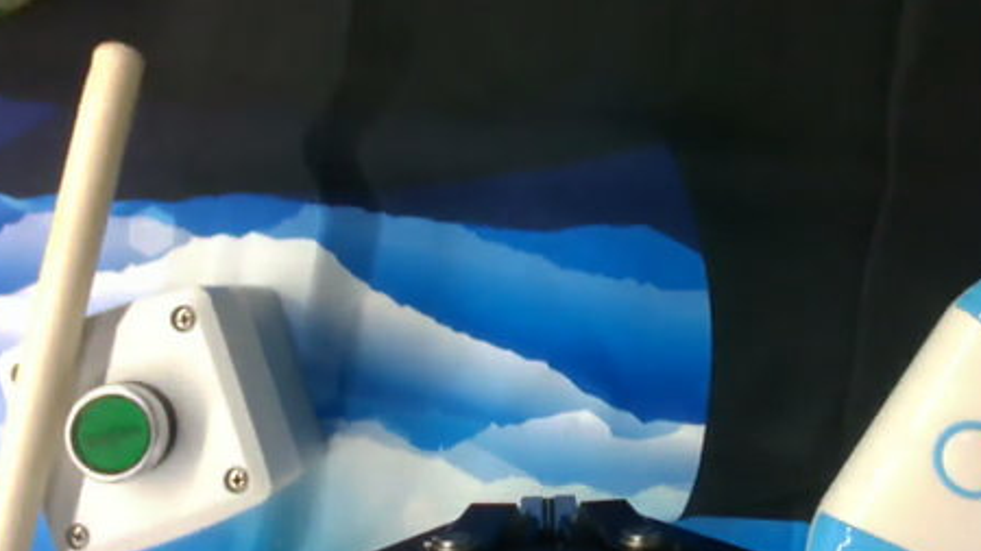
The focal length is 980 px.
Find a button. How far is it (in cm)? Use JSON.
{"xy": [975, 460], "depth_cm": 34.2}
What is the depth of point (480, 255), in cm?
37.9
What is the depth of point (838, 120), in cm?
38.0
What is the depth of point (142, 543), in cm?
30.2
